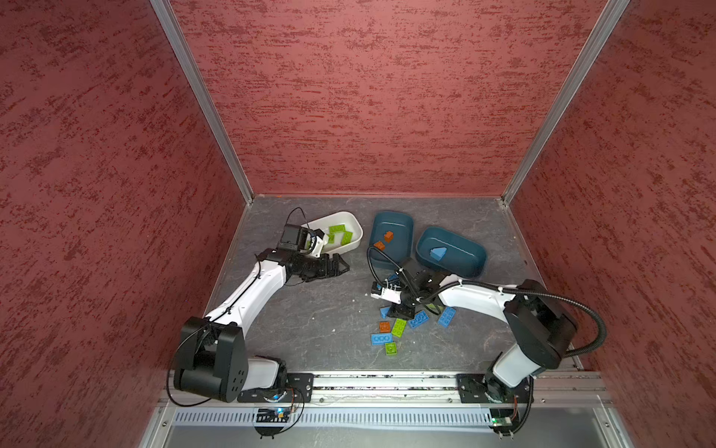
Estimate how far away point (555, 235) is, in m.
0.97
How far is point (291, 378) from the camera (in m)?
0.76
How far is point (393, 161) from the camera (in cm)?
113.3
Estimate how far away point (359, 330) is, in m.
0.86
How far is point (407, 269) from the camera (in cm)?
72.0
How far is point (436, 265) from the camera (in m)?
0.95
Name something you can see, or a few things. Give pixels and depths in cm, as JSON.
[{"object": "green lego near containers", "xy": [335, 229], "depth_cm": 112.4}, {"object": "aluminium rail", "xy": [339, 389], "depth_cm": 76.1}, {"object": "orange lego", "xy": [385, 327], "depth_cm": 85.0}]
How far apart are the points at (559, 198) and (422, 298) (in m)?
0.67
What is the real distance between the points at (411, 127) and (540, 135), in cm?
49.0
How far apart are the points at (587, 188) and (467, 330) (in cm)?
57.8
